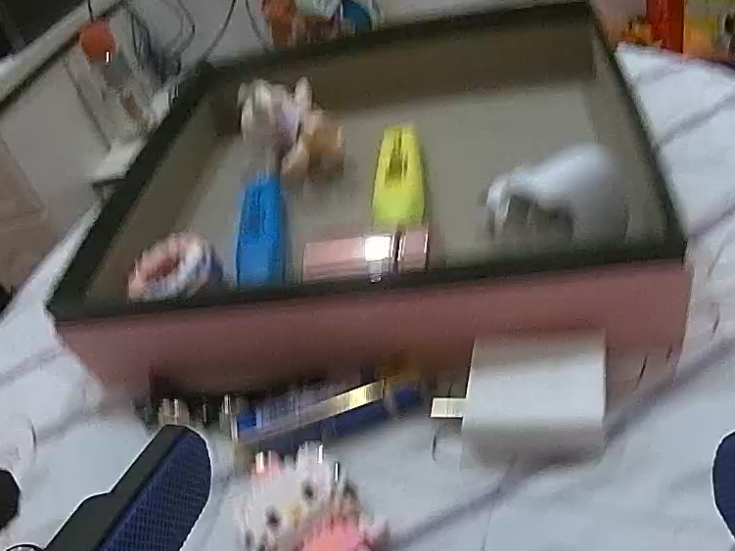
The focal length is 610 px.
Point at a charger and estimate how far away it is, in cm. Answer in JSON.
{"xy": [536, 393], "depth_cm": 20.8}
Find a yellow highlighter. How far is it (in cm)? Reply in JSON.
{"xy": [400, 172], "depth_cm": 32.8}
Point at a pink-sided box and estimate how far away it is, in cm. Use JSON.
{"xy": [498, 88], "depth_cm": 39.5}
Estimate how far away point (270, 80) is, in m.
0.41
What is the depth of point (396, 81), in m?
0.40
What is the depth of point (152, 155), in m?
0.34
